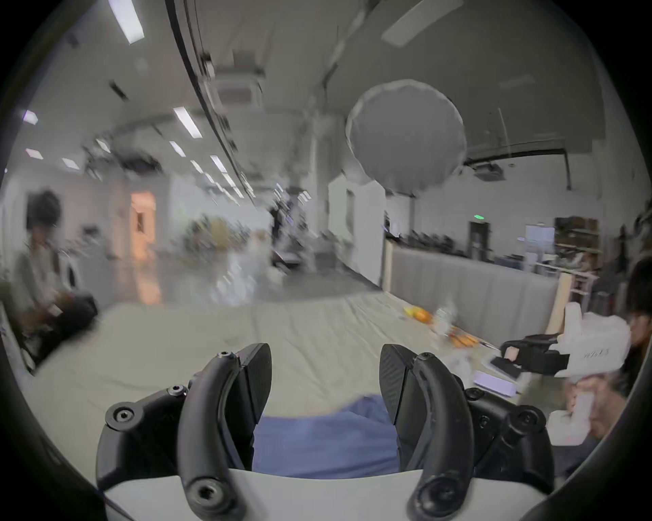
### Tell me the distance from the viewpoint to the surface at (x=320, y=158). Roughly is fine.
roughly 20 ft

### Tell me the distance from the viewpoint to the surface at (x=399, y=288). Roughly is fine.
roughly 4 ft

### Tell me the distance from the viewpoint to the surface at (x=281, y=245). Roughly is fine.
roughly 14 ft

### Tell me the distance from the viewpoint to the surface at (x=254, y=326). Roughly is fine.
roughly 3 ft

